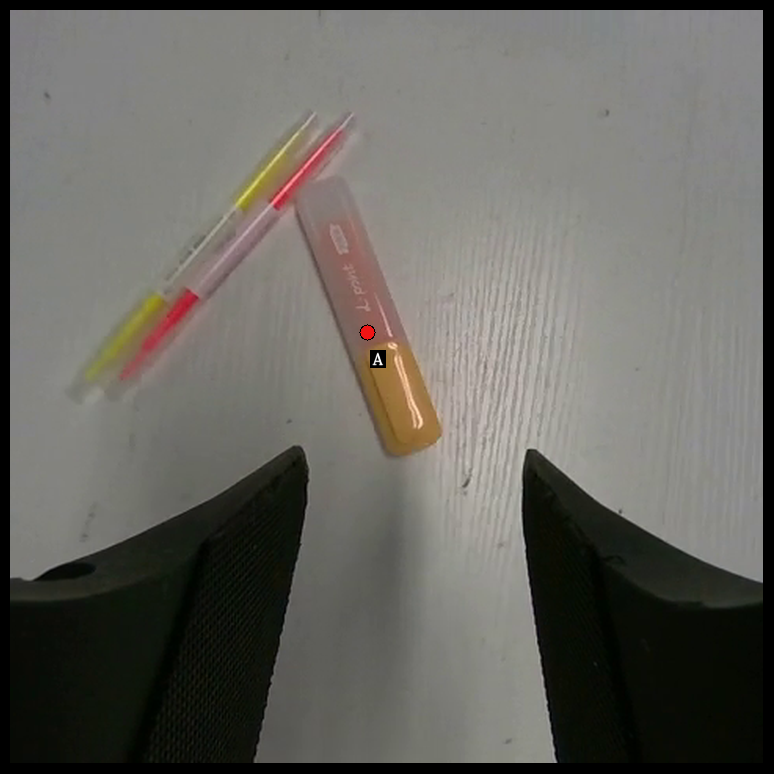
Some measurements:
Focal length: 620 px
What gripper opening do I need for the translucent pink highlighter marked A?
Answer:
The true width of the translucent pink highlighter marked A is 0.024 m.
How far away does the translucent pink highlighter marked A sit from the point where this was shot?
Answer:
In camera coordinates, the translucent pink highlighter marked A has a depth of 0.248 m.
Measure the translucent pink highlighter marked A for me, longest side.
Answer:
The true length of the translucent pink highlighter marked A, not its pixel size, is 0.119 m.
